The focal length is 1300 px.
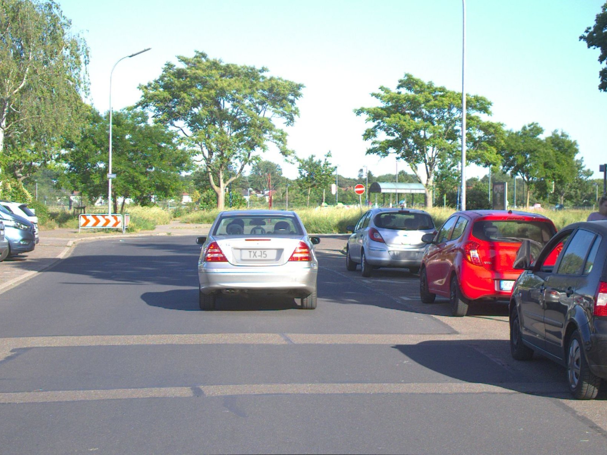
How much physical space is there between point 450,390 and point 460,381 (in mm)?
708

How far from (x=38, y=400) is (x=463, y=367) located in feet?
14.4

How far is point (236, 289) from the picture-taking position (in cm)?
1735

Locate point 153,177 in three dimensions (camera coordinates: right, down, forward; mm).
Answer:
(-7961, -2642, 69159)

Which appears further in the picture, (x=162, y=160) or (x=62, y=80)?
(x=162, y=160)

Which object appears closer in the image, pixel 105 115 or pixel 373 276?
pixel 373 276

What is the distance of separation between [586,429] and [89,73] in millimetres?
59667

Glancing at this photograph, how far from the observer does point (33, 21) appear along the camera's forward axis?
66.2m

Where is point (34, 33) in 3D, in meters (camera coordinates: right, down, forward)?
(-12.87, -9.19, 62.07)

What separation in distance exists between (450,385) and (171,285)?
1373 cm

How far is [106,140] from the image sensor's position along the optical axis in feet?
230

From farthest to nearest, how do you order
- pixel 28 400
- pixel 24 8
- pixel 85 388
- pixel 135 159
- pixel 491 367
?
pixel 135 159
pixel 24 8
pixel 491 367
pixel 85 388
pixel 28 400

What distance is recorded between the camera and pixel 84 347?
14288mm

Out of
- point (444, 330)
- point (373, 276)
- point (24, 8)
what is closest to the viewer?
point (444, 330)

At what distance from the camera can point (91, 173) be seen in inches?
3094

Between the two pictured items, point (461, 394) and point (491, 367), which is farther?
point (491, 367)

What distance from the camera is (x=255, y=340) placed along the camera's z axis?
14856 millimetres

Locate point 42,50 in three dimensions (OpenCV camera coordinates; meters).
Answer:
(-12.39, -8.34, 61.68)

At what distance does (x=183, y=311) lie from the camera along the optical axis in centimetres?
1905

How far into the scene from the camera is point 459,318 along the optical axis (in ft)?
59.3

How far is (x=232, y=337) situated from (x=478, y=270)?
152 inches

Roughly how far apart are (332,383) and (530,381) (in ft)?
6.05

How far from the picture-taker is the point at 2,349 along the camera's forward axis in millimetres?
14212
